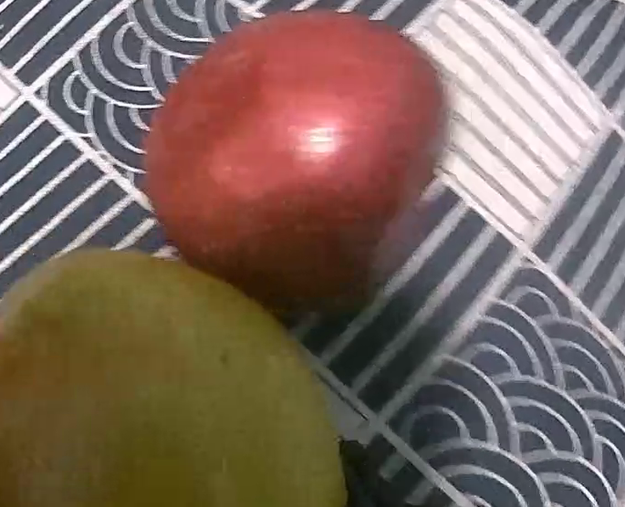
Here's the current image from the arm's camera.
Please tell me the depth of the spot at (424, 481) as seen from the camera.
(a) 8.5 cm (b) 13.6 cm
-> b
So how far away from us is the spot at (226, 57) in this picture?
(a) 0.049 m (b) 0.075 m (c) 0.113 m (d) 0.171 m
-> c
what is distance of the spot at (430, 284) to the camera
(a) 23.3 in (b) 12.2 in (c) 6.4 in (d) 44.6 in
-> c
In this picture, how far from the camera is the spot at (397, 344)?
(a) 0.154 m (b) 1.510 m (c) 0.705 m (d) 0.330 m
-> a
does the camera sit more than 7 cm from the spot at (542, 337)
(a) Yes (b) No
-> a
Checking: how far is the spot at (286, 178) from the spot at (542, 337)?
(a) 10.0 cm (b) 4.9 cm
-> a
